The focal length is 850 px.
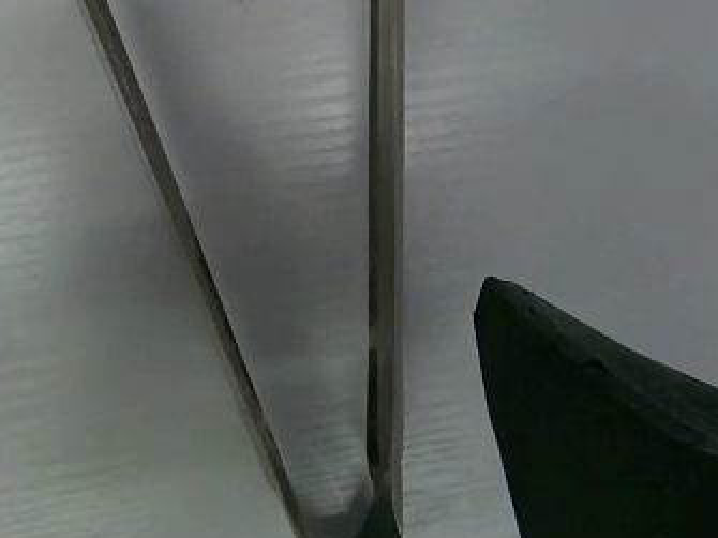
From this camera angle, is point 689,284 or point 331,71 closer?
point 331,71

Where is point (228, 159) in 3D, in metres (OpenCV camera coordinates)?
(-0.029, -0.024, 0.182)

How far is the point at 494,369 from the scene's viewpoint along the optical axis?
0.15 m

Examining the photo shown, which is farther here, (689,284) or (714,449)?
(689,284)

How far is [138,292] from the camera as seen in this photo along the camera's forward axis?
184mm

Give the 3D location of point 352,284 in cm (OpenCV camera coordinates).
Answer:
(-0.2, 0.3, 19.1)

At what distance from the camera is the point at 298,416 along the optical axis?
0.20 meters

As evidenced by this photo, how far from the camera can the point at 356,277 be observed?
0.627ft

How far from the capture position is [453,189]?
191 millimetres

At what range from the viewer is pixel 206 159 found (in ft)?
0.59

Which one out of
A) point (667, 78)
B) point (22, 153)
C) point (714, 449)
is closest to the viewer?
point (714, 449)

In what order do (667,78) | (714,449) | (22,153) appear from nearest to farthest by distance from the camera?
(714,449), (22,153), (667,78)

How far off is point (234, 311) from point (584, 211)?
0.08m

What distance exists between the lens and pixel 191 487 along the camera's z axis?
7.64 inches

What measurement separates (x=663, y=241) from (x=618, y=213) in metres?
0.01

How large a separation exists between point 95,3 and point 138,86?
0.02 m

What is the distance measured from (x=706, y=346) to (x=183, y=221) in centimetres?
12.4

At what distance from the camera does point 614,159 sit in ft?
0.64

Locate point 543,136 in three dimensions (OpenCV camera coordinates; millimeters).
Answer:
(41, -30, 193)

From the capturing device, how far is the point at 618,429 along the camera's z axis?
9.7 cm

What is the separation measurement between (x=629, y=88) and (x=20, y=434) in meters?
0.16

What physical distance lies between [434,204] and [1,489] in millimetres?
116
